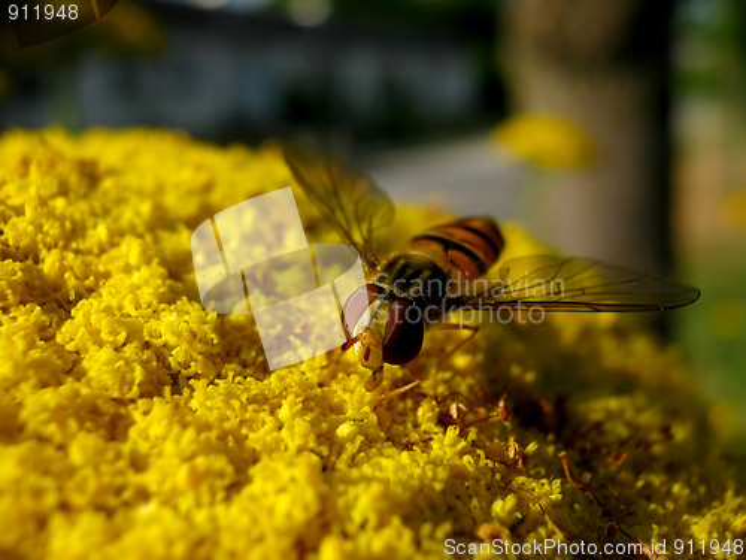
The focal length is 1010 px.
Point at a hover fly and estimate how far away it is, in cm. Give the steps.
Position in the image: (454, 271)
Opposite edges: (296, 181), (693, 300)
Size in pixels = sqrt((693 - 296)^2 + (300 - 181)^2) = 414 px
Physical size ≈ 1.6 cm
Depth = focal length * physical size / size in pixels = 1010 * 1.6 / 414 = 3.9 cm
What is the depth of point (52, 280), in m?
0.035
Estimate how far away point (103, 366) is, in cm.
3.2
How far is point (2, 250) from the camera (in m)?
0.035
